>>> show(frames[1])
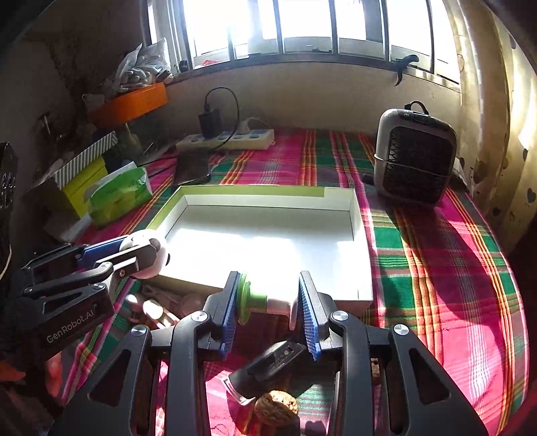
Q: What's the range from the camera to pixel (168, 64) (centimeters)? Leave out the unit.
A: 44.1
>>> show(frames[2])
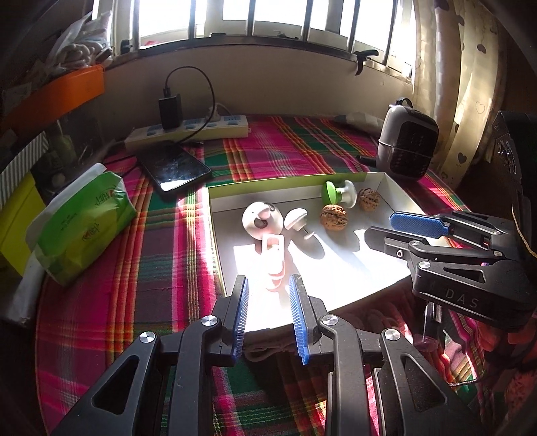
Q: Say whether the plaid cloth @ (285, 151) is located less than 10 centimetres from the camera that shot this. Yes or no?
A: no
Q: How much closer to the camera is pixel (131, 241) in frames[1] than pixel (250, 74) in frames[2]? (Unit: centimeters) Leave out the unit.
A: 25.3
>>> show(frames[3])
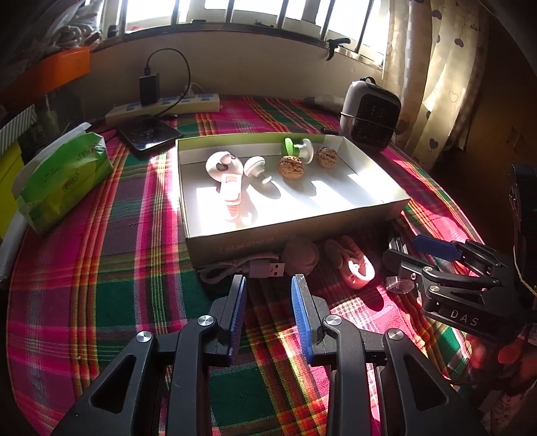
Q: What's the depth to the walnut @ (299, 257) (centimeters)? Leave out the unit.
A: 15.1
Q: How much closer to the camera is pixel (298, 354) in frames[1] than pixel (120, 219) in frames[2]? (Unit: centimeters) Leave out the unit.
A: 5.4
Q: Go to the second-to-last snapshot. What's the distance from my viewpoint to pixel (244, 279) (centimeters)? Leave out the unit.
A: 11.4
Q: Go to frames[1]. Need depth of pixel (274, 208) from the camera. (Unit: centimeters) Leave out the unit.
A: 27.3
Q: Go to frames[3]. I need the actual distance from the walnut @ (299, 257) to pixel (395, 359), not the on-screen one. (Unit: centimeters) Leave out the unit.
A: 10.5
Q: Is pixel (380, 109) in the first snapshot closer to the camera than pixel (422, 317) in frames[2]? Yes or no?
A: no
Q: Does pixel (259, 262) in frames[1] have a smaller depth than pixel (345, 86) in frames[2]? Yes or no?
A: yes
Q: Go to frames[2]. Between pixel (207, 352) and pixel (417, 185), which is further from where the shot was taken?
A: pixel (417, 185)
